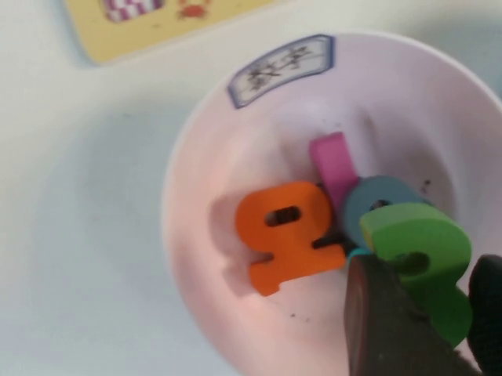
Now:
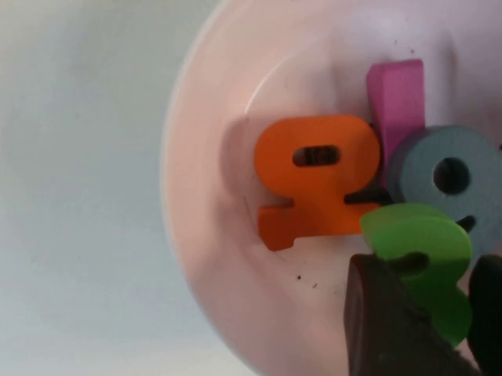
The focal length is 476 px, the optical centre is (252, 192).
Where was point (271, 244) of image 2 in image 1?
[262, 291]
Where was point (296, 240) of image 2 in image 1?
[281, 284]
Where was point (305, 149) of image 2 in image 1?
[274, 212]
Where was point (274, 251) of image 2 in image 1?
[266, 297]
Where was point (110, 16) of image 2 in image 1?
[108, 141]
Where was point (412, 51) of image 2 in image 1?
[338, 125]
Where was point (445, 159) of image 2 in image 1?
[378, 201]
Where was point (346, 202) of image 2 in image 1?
[314, 247]
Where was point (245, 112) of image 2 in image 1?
[223, 191]
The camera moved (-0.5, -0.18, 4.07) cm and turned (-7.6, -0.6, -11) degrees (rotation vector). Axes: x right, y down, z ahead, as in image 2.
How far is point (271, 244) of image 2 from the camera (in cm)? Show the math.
Match in image 1: (262, 291)
Lens distortion: small
Corrected for the turn = (262, 291) rotated by (7.6, 0.6, 11) degrees = (254, 227)
Disparity in x = 254 - 271 = -17 px
Pixels from centre = 254 - 252 = 2 px
Depth = (focal length · move right - pixels from centre · move ahead) / disparity = (476 · (-0.5) - 2 · 4.07) / (-17) = (-238 - 8.14) / (-17) = -246.14 / (-17) = 14.5 cm
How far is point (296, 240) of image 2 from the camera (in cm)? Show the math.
Match in image 1: (281, 284)
Lens distortion: small
Corrected for the turn = (281, 284) rotated by (7.6, 0.6, 11) degrees = (274, 224)
Disparity in x = 274 - 296 = -22 px
Pixels from centre = 274 - 252 = 22 px
Depth = (focal length · move right - pixels from centre · move ahead) / disparity = (476 · (-0.5) - 22 · 4.07) / (-22) = (-238 - 89.54) / (-22) = -327.54 / (-22) = 14.9 cm
